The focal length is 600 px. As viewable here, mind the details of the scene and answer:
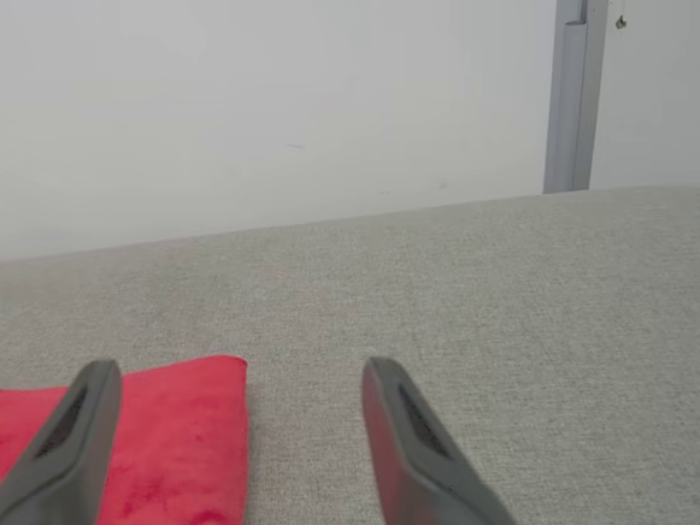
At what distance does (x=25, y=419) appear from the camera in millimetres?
224

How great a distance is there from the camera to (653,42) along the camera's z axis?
0.685m

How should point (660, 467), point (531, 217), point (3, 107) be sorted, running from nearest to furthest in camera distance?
point (660, 467) < point (531, 217) < point (3, 107)

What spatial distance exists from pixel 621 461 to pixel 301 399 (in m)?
0.131

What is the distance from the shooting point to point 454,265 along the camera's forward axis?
1.302ft

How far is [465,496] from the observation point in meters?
0.079

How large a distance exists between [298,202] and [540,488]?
47.6 cm

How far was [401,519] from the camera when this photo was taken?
85 millimetres

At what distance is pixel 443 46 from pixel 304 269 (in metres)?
0.320

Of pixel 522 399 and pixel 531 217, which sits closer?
pixel 522 399

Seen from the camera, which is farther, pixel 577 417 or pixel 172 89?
pixel 172 89

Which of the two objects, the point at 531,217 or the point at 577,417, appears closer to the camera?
the point at 577,417

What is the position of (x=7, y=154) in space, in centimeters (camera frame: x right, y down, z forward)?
(-38.2, -12.3, 61.3)

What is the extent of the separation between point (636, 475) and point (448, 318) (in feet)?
0.390

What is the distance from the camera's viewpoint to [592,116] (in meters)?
0.714

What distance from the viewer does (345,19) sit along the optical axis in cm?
59.0

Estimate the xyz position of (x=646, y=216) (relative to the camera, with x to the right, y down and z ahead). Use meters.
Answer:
(0.198, -0.031, 0.457)

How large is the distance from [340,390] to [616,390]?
0.392 feet

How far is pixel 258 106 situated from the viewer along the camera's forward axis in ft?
2.036

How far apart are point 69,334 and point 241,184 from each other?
34.3cm

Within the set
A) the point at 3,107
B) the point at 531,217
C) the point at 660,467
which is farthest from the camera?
the point at 3,107

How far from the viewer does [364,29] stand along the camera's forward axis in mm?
596

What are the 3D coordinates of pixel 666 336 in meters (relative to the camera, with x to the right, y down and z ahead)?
(0.150, 0.036, 0.323)
